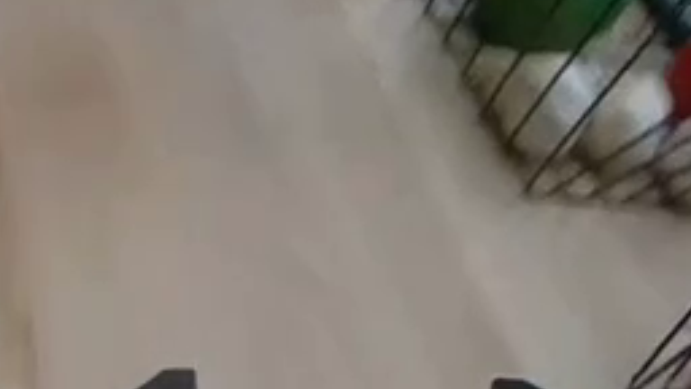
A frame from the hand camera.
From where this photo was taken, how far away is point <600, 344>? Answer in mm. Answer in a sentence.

The z-distance from the camera to point <600, 344> is 381 mm.

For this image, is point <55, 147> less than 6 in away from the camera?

no

